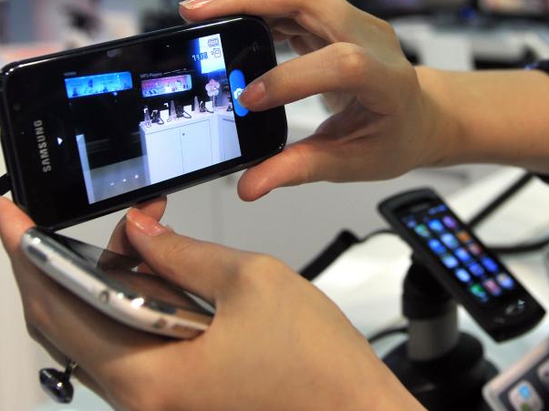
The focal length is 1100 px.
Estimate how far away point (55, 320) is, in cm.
42.6
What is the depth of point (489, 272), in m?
0.62
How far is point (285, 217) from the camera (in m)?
0.60
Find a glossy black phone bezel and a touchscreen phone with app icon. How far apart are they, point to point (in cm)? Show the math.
Glossy black phone bezel: pixel (67, 174), depth ~ 45.8 cm
Touchscreen phone with app icon: pixel (463, 263), depth ~ 60.9 cm
Offset across the image ~ 19.6 cm
Depth offset = 60.9 - 45.8 = 15.1 cm
Total distance = sqrt(offset across the image**2 + depth offset**2) = sqrt(19.6**2 + 15.1**2) = 24.7 cm
